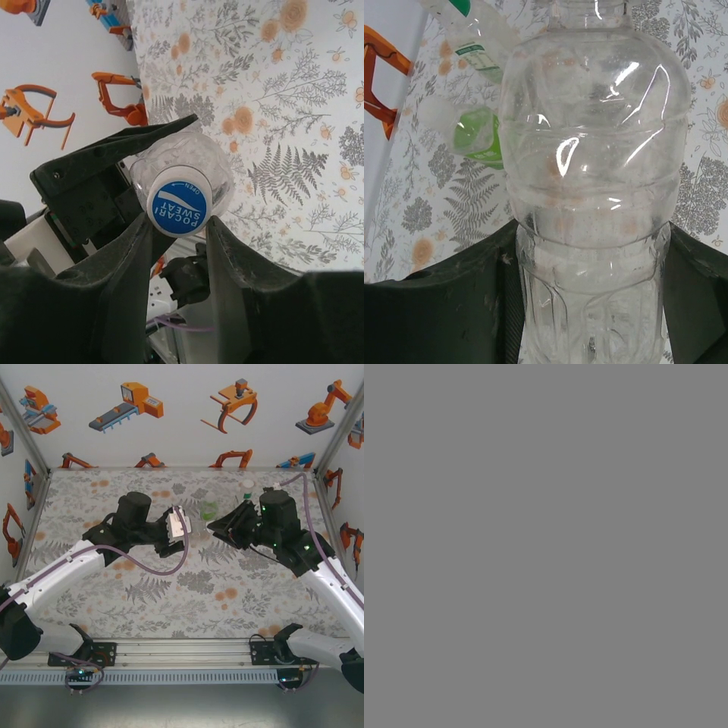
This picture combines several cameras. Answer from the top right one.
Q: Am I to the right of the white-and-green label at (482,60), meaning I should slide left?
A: Yes.
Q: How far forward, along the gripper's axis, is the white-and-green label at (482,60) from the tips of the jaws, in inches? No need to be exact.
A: 11 in.
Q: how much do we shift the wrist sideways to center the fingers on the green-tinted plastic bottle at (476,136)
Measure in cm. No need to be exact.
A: Left: 13 cm.
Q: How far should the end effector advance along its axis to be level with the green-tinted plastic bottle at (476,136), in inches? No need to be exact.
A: 7 in.
